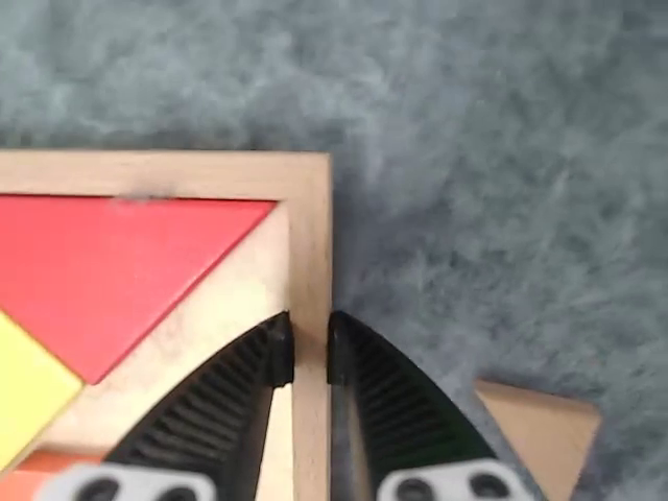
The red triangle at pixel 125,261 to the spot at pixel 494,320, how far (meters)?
~0.099 m
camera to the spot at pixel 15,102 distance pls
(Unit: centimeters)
~12.1 cm
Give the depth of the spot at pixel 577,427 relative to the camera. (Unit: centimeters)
~13.0 cm
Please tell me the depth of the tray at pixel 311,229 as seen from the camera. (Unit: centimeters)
~11.2 cm
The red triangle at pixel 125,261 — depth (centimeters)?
~12.0 cm
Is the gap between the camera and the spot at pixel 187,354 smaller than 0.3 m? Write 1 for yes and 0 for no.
1
